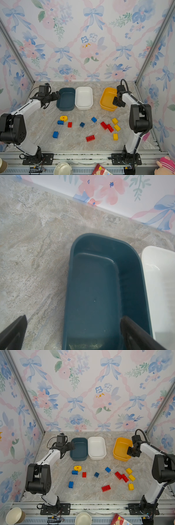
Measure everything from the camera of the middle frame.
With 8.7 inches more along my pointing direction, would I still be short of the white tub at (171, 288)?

no

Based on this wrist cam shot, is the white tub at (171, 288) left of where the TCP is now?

no

